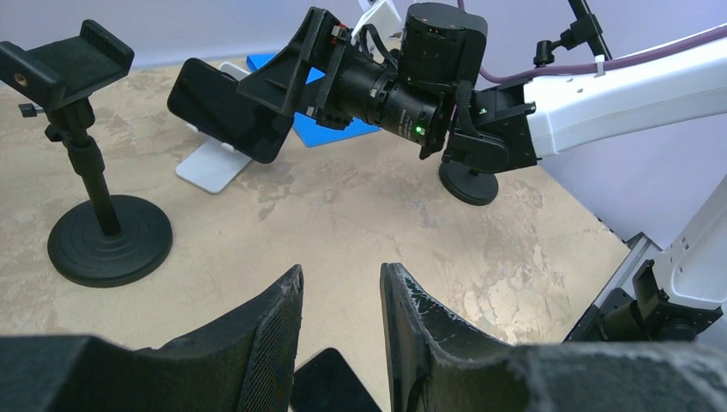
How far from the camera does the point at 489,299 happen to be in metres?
0.52

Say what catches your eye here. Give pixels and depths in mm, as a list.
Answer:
- phone (227, 110): 448 mm

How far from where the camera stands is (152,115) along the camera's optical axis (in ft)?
1.73

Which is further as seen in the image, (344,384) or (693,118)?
(344,384)

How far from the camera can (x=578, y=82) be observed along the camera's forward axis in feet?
0.98

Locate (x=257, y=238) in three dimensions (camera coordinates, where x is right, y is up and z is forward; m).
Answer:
(-0.140, -0.036, 0.462)

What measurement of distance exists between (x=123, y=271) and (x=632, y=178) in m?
0.84

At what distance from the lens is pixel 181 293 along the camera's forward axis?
392 mm

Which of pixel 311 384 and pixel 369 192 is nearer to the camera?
pixel 311 384

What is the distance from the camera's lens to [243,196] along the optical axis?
49.3 cm

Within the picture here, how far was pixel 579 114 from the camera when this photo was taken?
295 millimetres

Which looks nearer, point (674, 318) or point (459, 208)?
point (674, 318)

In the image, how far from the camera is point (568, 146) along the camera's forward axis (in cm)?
31.4

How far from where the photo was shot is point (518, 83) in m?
0.33

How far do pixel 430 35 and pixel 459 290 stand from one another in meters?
0.34

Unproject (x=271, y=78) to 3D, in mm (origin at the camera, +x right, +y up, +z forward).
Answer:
(-95, 127, 357)

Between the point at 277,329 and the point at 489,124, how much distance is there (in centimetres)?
27.5

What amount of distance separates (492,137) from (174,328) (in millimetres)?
358
